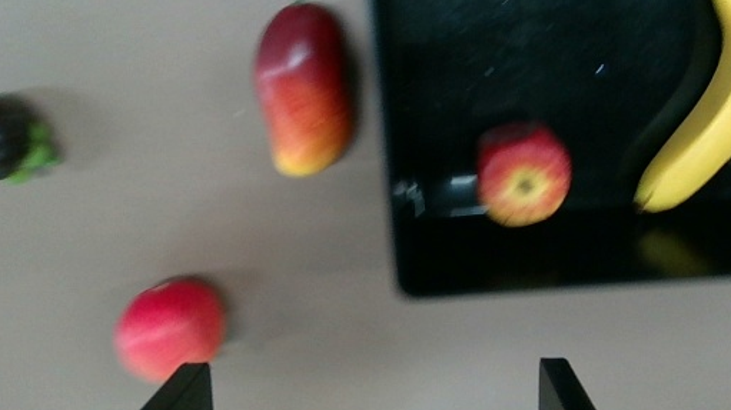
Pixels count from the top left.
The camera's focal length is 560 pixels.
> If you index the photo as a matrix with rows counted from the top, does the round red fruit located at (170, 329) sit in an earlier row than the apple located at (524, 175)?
no
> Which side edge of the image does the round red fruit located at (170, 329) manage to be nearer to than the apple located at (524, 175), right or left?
left
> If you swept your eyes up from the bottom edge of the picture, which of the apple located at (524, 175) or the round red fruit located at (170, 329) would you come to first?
the round red fruit
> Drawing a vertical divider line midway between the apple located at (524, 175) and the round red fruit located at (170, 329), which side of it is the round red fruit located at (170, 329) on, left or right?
left
